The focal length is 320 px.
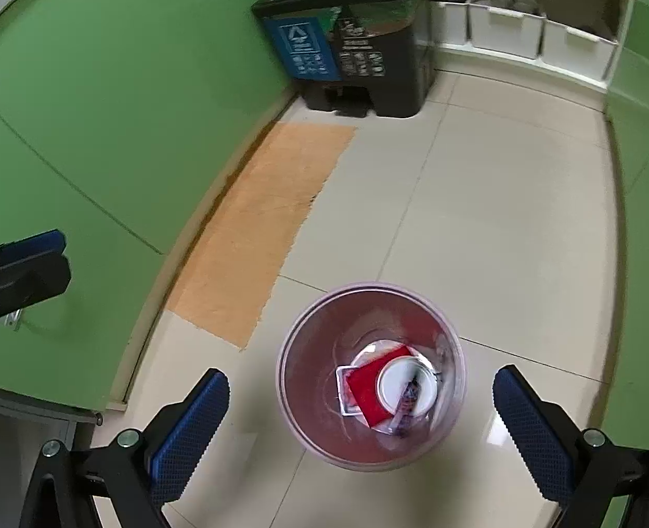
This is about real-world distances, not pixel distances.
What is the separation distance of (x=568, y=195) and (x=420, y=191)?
33.7cm

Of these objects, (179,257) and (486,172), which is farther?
(179,257)

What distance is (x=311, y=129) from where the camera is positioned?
83.5 centimetres

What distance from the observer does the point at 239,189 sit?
2.669ft

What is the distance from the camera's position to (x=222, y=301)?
67.9 cm

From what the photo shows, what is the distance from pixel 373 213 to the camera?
653 millimetres

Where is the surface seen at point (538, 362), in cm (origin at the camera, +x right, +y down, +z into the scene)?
(35.6, 16.2, 43.1)

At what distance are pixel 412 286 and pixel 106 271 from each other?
2.038 feet

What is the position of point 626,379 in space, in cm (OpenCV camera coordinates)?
(44.2, 16.7, 29.0)

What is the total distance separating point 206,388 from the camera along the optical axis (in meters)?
0.10

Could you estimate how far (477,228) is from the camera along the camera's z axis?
56.8 cm

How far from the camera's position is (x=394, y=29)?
526 mm

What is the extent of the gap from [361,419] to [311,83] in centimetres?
81.4

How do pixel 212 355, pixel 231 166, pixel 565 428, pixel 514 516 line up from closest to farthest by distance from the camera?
pixel 565 428
pixel 514 516
pixel 212 355
pixel 231 166

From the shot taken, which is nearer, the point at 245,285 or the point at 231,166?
the point at 245,285

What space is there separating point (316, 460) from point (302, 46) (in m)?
0.89

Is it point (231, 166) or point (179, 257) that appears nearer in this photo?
point (179, 257)

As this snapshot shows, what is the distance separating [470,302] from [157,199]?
677mm

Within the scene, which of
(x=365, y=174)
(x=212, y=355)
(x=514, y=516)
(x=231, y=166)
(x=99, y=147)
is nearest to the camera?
(x=514, y=516)

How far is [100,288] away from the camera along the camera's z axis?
0.55 m

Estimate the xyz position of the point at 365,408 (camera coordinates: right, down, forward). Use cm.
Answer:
(5.9, 22.2, 45.5)

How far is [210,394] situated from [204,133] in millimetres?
738

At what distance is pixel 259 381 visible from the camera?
0.57 metres
